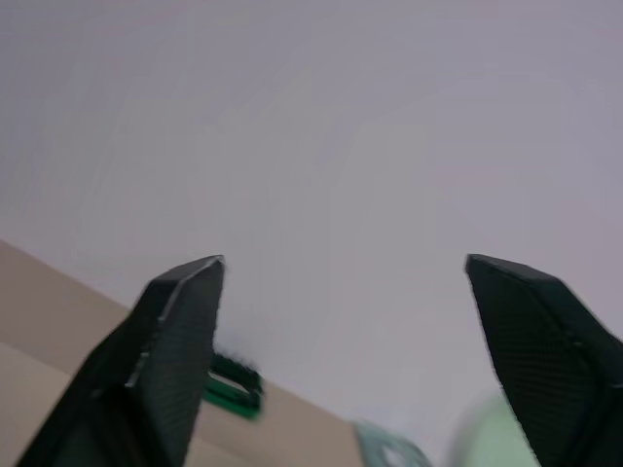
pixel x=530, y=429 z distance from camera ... 2.9 in
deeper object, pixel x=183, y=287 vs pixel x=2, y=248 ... pixel x=2, y=248
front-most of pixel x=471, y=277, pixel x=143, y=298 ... pixel x=143, y=298
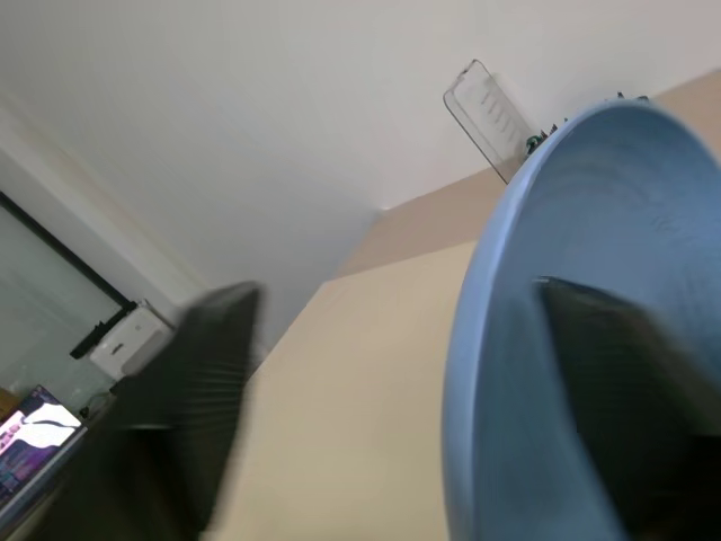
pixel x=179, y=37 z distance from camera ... 31.1 in
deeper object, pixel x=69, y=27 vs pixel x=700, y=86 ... pixel x=69, y=27
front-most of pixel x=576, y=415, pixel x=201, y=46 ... pixel x=576, y=415
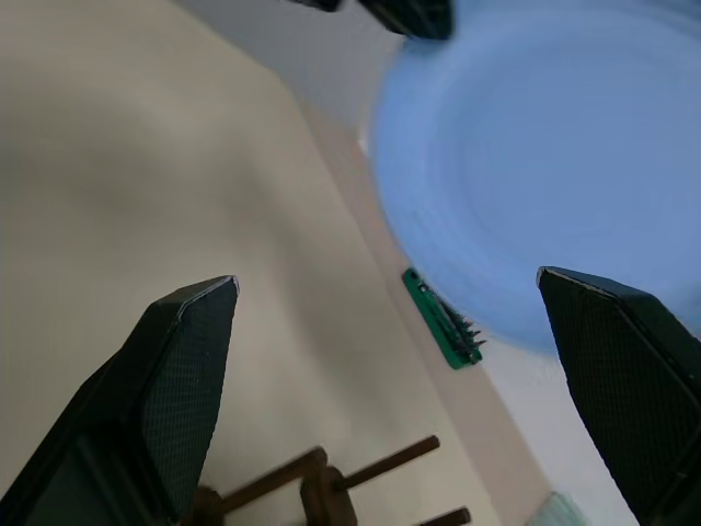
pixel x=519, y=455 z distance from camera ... 21.9 in
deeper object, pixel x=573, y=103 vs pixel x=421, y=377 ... pixel x=421, y=377
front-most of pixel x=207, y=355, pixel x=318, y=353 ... pixel x=207, y=355
